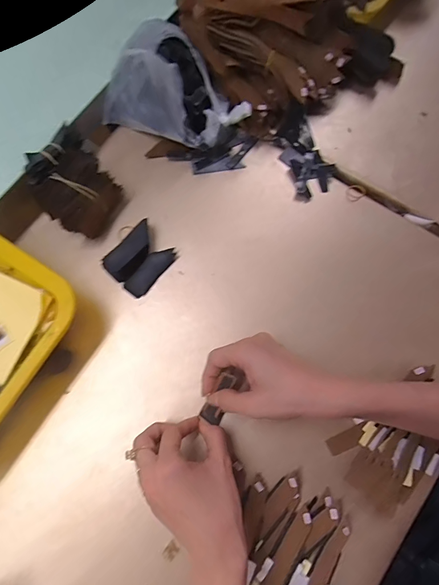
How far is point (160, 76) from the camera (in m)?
0.389
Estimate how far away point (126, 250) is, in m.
0.410
